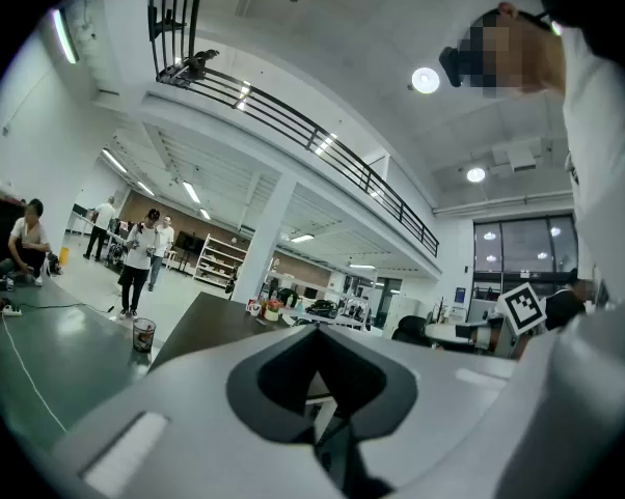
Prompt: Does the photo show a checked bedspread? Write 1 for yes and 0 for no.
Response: 0

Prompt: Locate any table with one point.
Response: [200, 324]

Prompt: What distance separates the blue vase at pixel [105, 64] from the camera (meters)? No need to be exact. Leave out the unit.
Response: Not found

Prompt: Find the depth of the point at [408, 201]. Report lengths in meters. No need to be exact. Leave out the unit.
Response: 3.8

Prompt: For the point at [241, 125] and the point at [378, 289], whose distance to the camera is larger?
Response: point at [378, 289]

